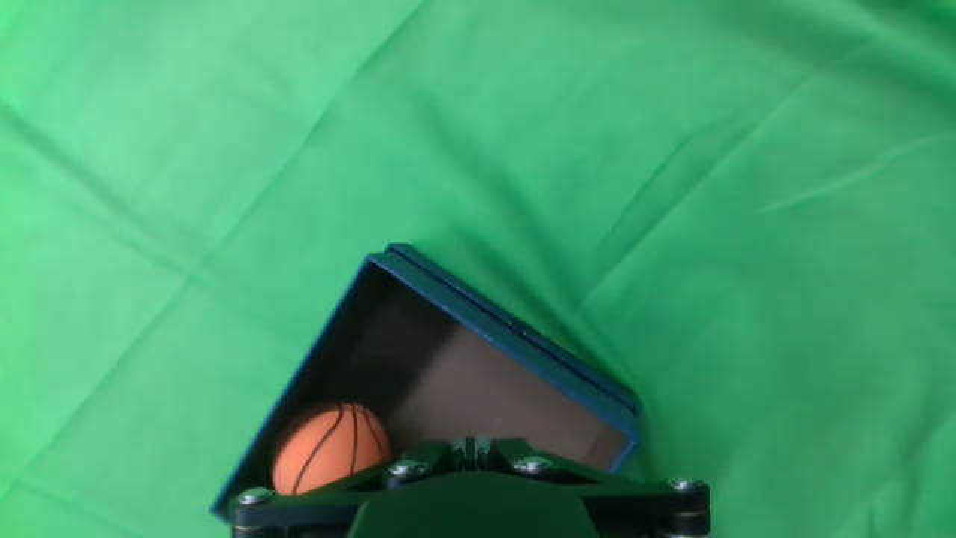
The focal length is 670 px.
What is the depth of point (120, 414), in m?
0.409
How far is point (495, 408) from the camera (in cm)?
37.5
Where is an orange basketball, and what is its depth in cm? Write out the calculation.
Location: (330, 447)
Opposite edges: (272, 464), (381, 423)
Size in pixels = √((381 − 272)² + (464 − 423)²) = 116 px
True size ≈ 5.6 cm
Distance from the camera = focal length × true size / size in pixels = 670 × 5.6 / 116 = 32.3 cm
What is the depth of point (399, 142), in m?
0.380
